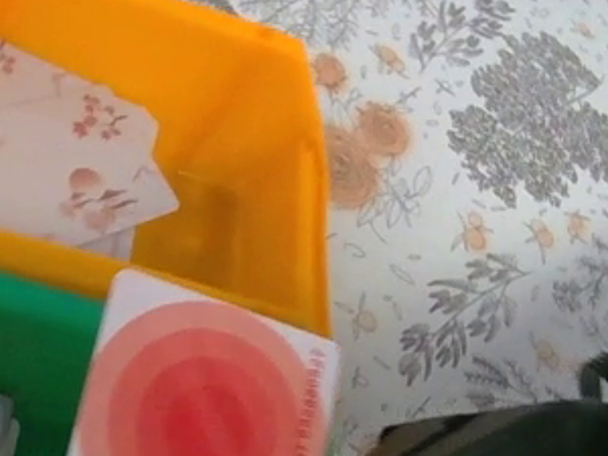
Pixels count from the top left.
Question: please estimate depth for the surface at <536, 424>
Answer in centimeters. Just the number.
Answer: 18.8

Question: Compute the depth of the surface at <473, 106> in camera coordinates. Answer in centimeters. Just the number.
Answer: 49.3

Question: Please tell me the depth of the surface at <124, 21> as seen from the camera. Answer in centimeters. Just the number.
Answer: 29.5

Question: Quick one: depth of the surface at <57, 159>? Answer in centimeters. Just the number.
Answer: 28.4

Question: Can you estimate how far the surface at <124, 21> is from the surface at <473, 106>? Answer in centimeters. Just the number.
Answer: 24.7

